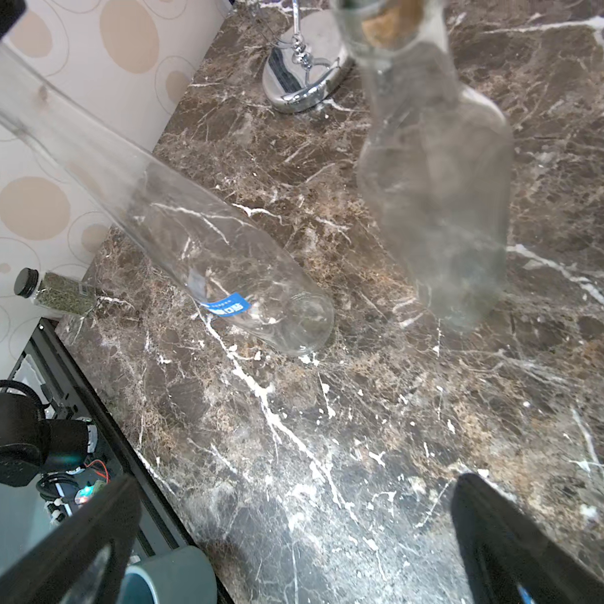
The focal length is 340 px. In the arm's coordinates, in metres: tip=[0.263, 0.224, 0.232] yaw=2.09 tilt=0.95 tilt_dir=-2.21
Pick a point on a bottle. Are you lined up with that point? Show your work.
Bottle: at (436, 156)
Spot straight below the gripper: (430, 462)
Gap right in the image: about 0.048 m
Gap up in the image: about 0.105 m
Image right, in the arm's axes = (cos(yaw), sin(yaw)) = (cos(2.09), sin(2.09)) = (-0.496, 0.868)
Image up, in the arm's axes = (-sin(yaw), cos(yaw)) = (-0.868, -0.496)
Move = gap right * image right + gap up * image up = 0.048 * (-0.496, 0.868) + 0.105 * (-0.868, -0.496) = (-0.115, -0.010) m
New position = tip + move = (0.263, 0.224) + (-0.115, -0.010) = (0.148, 0.214) m
Length of the move = sqrt((-0.115)^2 + (-0.010)^2) = 0.115 m
Lined up (within 0.02 m)? 0.115 >= 0.02, so no
